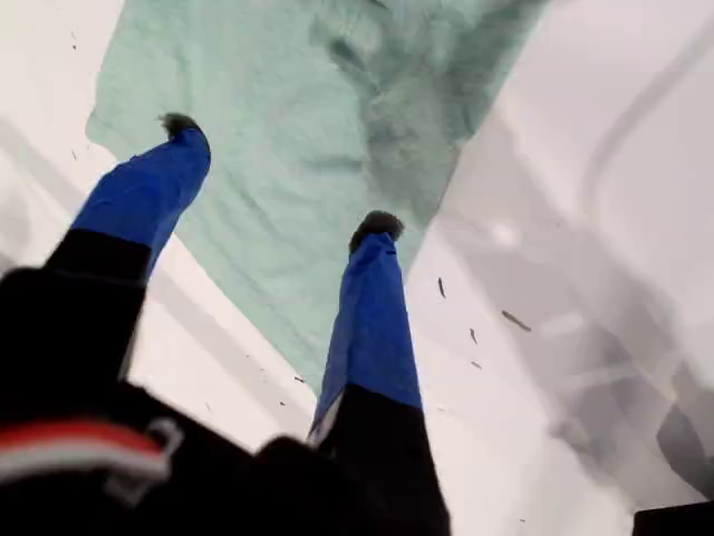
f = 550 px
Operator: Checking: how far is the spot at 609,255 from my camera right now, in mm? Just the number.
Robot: 230
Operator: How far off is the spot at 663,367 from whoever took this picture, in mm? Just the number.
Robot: 238
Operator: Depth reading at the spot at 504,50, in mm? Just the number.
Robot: 213
